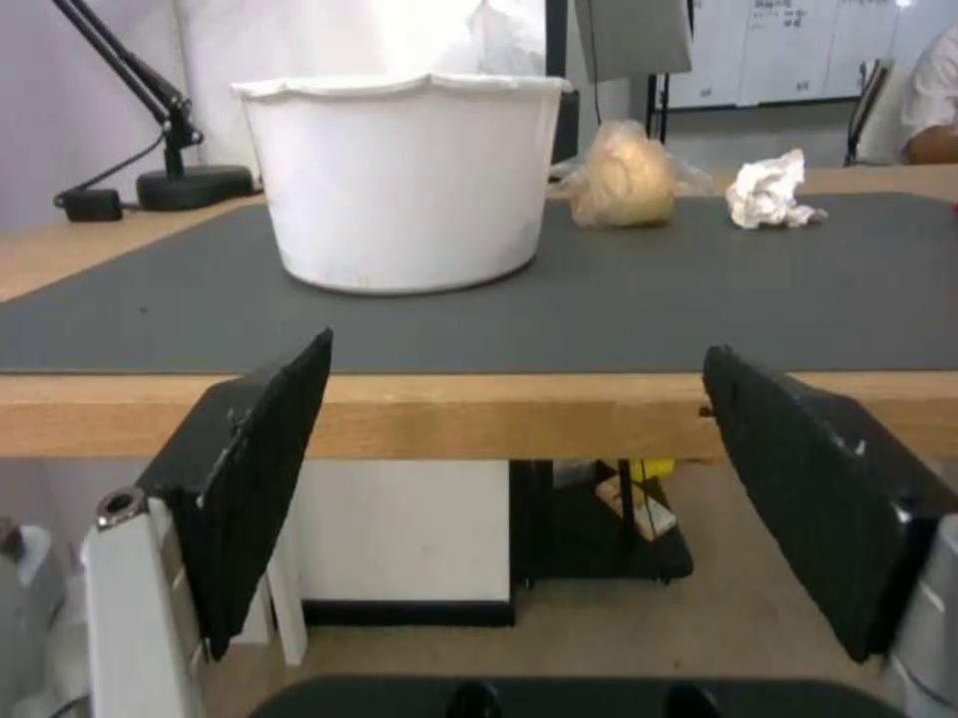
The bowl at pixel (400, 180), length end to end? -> Approximately 0.184 m.
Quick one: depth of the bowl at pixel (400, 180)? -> Its depth is about 0.272 m.
